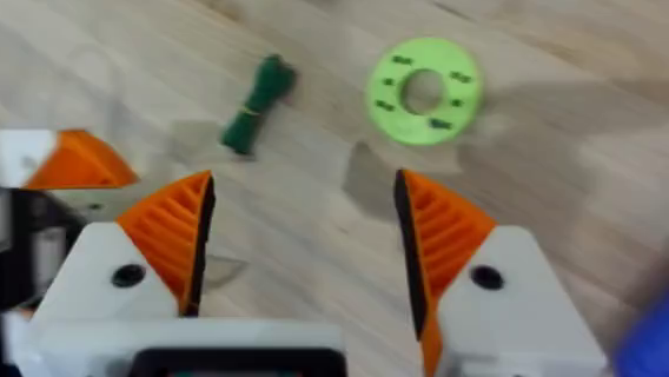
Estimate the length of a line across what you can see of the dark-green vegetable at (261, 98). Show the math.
Physical size ≈ 9.4 cm
Endpoints: (231, 147), (284, 63)
Apparent size = √((284 - 231)² + (147 - 63)²) = 99 px
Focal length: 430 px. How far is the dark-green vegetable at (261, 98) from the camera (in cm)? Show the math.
Distance = focal length × physical size / apparent size = 430 × 9.4 / 99 = 40.8 cm
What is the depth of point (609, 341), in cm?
33.8
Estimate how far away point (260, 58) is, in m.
0.42
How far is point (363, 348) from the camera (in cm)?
40.9
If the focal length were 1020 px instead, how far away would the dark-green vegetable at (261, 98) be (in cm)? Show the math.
Distance = focal length × physical size / apparent size = 1020 × 9.4 / 99 = 96.8 cm
